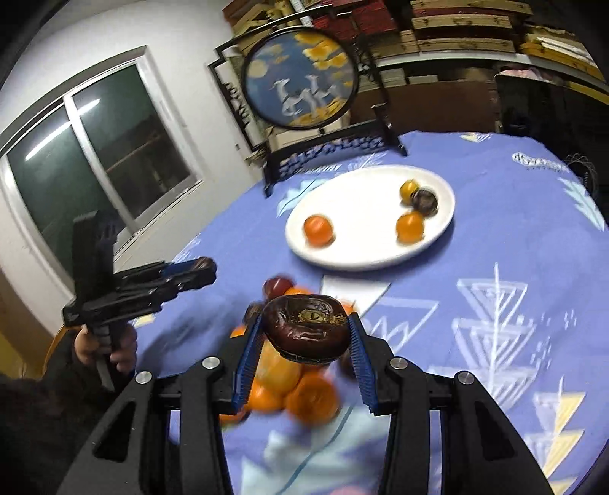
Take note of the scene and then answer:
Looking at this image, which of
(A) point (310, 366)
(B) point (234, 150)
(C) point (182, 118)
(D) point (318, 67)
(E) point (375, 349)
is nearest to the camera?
(E) point (375, 349)

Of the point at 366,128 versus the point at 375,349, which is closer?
the point at 375,349

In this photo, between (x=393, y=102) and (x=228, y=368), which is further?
(x=393, y=102)

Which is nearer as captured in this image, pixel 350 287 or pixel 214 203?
pixel 350 287

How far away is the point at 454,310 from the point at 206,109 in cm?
167.3

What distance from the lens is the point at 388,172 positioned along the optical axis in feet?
1.305

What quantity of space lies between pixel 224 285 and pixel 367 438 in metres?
0.308

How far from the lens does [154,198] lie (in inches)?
47.10

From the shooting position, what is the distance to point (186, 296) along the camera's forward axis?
384 millimetres

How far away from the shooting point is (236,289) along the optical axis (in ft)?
1.140

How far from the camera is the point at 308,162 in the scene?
62.7 centimetres

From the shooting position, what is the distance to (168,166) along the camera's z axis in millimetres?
1234

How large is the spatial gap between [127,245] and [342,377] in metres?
1.406

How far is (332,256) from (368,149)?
436 mm

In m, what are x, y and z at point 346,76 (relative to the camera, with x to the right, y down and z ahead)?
(0.101, -0.468, 0.460)

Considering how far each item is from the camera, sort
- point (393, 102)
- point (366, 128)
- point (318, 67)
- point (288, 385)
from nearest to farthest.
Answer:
point (288, 385) → point (318, 67) → point (366, 128) → point (393, 102)

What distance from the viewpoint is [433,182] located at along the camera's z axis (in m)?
0.321

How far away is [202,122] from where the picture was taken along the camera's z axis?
4.034 ft

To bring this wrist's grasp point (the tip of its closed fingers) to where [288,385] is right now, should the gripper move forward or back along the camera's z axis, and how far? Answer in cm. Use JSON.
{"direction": "forward", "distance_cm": 3.2}

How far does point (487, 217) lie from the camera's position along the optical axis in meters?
0.260

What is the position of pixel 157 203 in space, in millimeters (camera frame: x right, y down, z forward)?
(-922, -341, 1202)

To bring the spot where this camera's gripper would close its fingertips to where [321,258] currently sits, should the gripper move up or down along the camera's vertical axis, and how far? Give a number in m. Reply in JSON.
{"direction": "up", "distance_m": 0.037}

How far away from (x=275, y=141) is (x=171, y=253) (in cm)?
105.0

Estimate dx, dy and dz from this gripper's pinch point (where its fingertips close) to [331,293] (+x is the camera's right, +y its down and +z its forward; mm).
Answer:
(29, 4, 148)

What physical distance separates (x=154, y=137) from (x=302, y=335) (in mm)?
1617

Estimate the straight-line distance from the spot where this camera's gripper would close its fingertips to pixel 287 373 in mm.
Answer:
61

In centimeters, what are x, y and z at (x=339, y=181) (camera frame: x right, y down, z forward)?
(6.4, -15.0, 43.1)
